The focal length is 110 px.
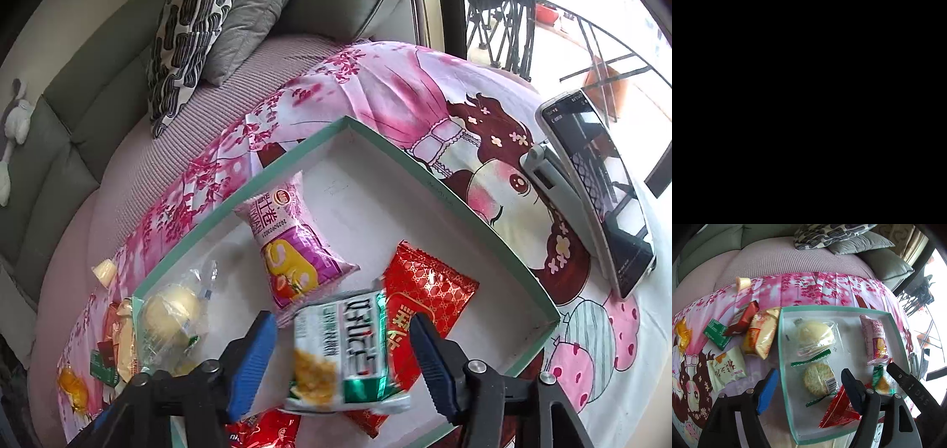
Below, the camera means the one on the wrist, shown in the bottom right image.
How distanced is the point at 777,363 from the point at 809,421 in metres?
0.114

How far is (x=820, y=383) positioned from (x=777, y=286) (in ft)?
0.784

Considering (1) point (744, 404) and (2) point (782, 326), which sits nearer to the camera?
(1) point (744, 404)

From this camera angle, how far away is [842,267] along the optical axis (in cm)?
32.1

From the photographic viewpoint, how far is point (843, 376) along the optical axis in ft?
0.331

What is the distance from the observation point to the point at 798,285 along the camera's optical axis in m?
0.244

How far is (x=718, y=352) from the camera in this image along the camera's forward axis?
15.6 centimetres

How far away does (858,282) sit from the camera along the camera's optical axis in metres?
0.293

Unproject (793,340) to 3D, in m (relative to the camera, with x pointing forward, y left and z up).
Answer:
(0.154, 0.023, 0.002)

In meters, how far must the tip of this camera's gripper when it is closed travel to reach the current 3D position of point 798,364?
0.037

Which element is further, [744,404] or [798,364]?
[798,364]

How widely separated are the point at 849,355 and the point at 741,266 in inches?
17.99

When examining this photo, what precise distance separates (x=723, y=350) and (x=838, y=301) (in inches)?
11.20

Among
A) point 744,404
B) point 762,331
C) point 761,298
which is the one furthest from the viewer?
point 761,298

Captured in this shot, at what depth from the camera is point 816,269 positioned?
292 millimetres

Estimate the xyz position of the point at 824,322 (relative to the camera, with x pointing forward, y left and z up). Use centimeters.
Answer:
(20.9, -3.0, 4.0)

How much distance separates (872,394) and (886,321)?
0.878 feet

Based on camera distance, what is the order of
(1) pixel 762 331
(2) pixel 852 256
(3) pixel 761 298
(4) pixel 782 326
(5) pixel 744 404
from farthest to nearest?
(2) pixel 852 256, (3) pixel 761 298, (4) pixel 782 326, (1) pixel 762 331, (5) pixel 744 404

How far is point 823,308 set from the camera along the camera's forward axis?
198 millimetres

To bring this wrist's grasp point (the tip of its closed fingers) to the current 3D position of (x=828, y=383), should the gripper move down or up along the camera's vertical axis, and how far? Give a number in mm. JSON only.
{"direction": "down", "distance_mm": 25}

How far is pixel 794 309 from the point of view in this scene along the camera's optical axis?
0.604ft

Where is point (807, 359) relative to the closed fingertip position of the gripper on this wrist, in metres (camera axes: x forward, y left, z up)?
(0.036, 0.003, 0.008)

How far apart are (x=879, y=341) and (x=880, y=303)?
0.196 metres

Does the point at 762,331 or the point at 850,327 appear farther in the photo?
the point at 850,327

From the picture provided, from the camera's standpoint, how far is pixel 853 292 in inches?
10.56

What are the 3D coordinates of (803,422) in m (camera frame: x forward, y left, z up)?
(0.139, 0.009, -0.131)

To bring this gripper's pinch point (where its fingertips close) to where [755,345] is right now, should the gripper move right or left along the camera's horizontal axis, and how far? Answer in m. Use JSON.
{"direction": "left", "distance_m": 0.073}
